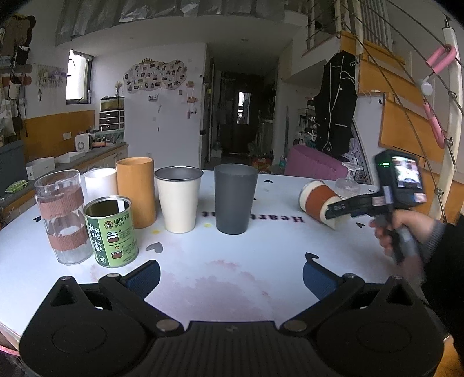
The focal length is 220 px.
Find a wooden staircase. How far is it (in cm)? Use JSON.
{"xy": [397, 134], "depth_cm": 71.3}
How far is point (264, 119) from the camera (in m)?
3.63
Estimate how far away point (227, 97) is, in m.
4.06
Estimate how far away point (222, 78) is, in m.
3.87
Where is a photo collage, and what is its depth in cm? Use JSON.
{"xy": [148, 75], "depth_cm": 236.8}
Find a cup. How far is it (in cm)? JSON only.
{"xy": [177, 184], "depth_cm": 32.1}
